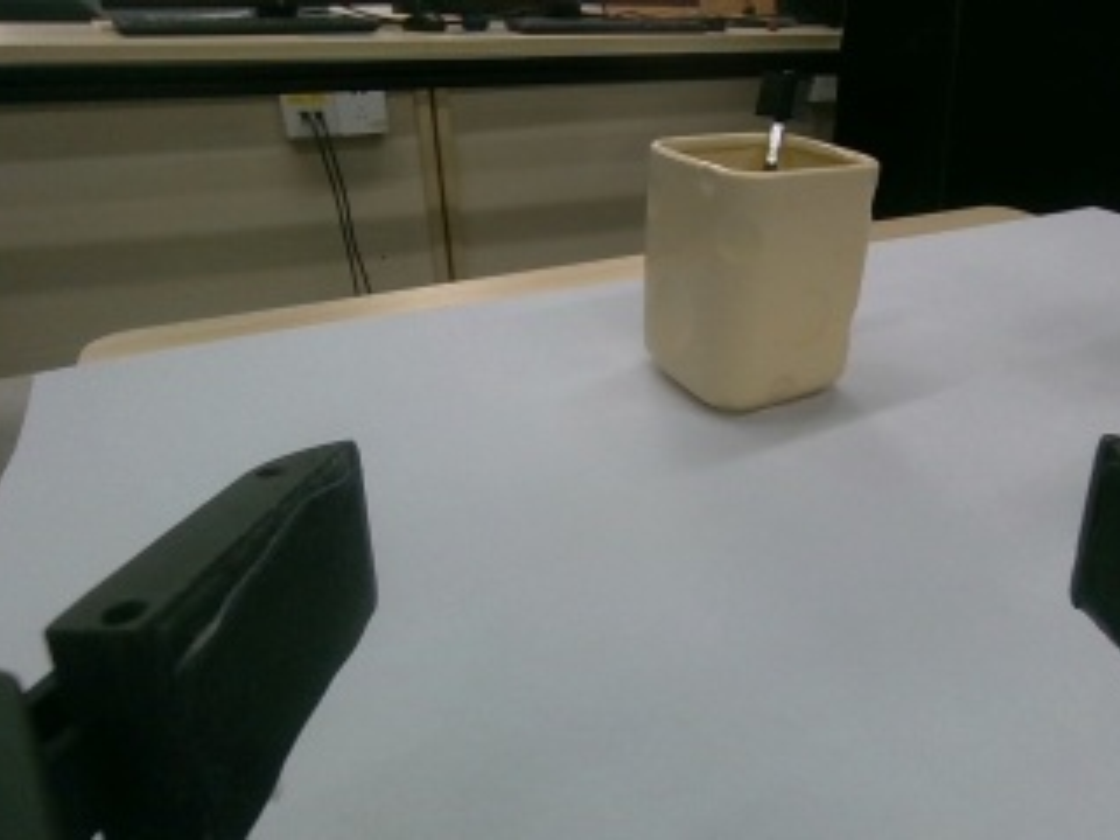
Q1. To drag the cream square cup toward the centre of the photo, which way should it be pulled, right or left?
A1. left

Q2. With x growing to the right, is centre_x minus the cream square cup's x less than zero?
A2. yes

